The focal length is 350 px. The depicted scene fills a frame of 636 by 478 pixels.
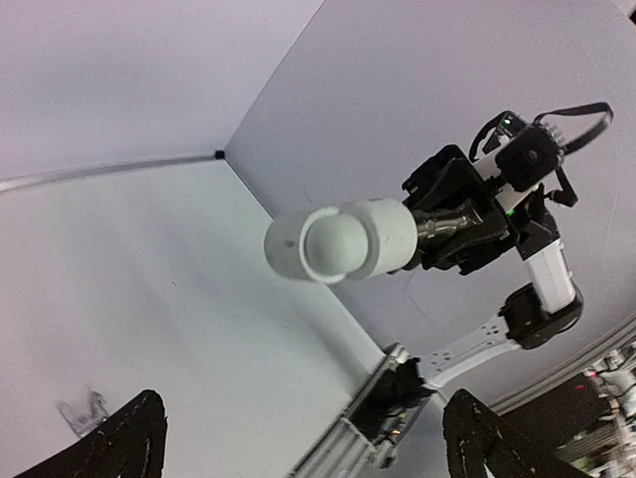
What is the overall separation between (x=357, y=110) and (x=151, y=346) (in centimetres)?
65.6

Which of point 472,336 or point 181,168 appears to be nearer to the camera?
point 472,336

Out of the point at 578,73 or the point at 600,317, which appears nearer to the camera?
the point at 578,73

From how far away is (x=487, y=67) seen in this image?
0.60 metres

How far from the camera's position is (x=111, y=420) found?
69 mm

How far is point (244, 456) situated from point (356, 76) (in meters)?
0.81

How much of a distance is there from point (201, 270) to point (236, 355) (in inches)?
7.42

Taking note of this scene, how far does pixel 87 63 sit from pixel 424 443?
1.09m

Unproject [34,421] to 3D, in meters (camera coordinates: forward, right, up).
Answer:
(0.302, -0.370, -0.242)

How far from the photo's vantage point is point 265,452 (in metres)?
0.50

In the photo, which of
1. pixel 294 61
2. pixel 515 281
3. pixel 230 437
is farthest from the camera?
pixel 294 61

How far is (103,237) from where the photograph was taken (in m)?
0.56

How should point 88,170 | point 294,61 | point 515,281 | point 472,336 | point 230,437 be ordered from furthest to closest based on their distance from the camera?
1. point 294,61
2. point 515,281
3. point 88,170
4. point 472,336
5. point 230,437

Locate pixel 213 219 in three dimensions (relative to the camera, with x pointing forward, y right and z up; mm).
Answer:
(789, -245, 46)

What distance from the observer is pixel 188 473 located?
1.318 feet

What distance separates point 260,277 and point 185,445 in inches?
16.26

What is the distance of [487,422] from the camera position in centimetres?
7.2

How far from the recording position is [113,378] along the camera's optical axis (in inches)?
16.65

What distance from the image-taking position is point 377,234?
147 mm

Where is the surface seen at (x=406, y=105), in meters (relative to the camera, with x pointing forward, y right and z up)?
(0.708, 0.197, 0.293)

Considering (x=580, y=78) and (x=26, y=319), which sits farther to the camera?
(x=580, y=78)

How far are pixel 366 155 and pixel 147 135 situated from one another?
1.733ft

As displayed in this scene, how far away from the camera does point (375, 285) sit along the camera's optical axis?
84.7cm
